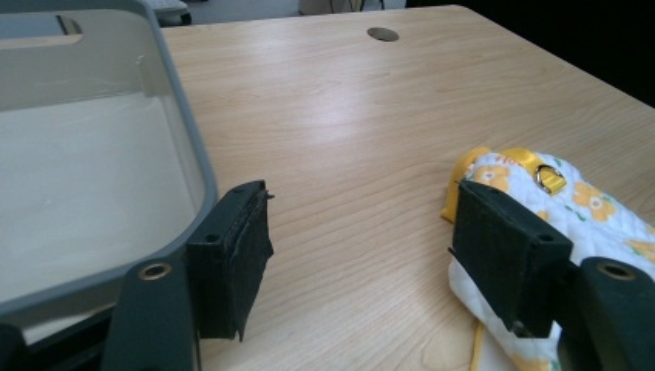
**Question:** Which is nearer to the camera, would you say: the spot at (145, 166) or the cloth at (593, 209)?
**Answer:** the cloth at (593, 209)

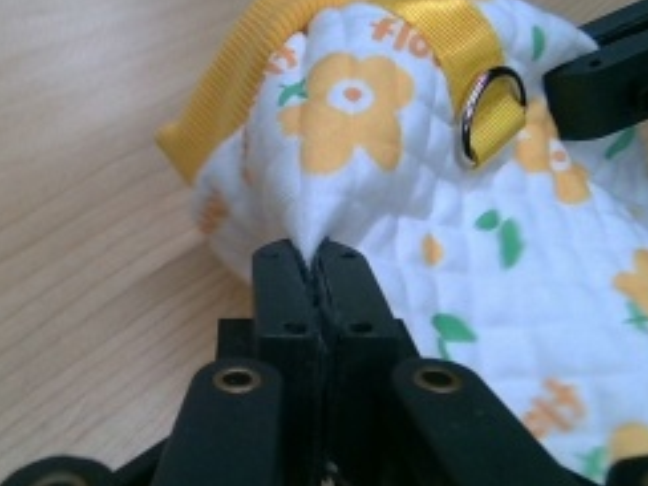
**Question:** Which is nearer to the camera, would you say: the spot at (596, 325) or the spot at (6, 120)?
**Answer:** the spot at (596, 325)

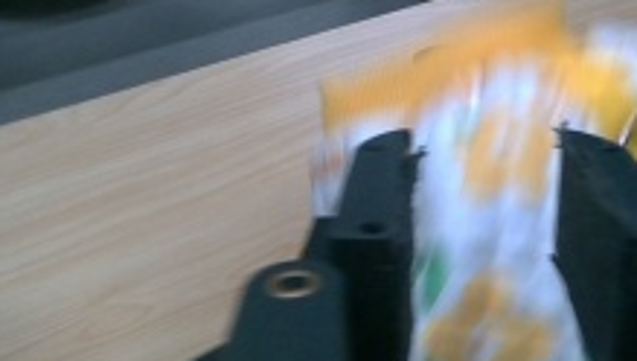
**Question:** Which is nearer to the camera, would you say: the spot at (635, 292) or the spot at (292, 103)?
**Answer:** the spot at (635, 292)

